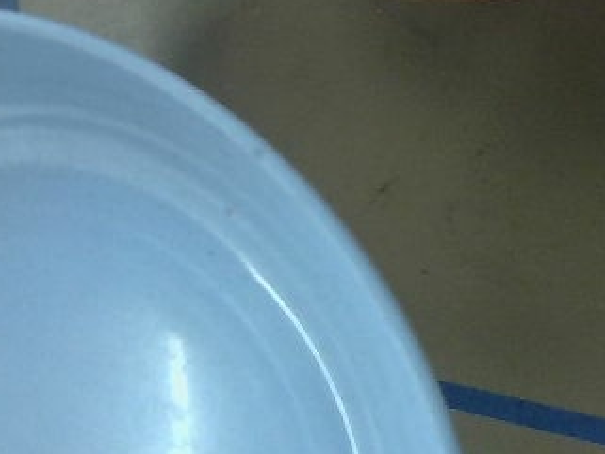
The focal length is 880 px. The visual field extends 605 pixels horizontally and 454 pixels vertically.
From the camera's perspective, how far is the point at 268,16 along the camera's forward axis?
0.256 meters

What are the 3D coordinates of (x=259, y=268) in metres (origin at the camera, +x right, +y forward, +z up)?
(-0.009, 0.177, -0.008)

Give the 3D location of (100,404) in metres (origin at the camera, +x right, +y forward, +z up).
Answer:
(-0.043, 0.193, -0.038)

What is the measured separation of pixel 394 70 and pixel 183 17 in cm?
6.5

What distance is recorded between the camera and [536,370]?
0.873 feet

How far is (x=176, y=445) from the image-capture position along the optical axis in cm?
19.1

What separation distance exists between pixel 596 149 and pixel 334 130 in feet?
0.250

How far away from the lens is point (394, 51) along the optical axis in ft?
0.812

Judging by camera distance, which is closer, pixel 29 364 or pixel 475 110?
pixel 29 364

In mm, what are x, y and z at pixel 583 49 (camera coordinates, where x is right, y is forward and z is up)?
(75, 230, 48)

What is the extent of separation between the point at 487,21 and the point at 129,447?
142mm

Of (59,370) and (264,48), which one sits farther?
(264,48)

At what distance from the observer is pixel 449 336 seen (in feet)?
0.894

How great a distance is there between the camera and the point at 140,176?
17.9 cm

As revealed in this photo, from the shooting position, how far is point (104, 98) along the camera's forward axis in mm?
168

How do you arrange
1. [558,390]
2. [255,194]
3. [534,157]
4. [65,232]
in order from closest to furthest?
[255,194] < [65,232] < [534,157] < [558,390]

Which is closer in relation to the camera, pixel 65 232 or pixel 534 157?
pixel 65 232

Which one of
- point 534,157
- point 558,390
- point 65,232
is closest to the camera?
point 65,232

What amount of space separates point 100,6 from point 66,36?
12.0cm

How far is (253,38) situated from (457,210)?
7.8cm

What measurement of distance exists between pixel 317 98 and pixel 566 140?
7.3 centimetres

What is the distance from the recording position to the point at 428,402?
0.503 feet

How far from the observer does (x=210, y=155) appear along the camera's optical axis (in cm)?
16.6
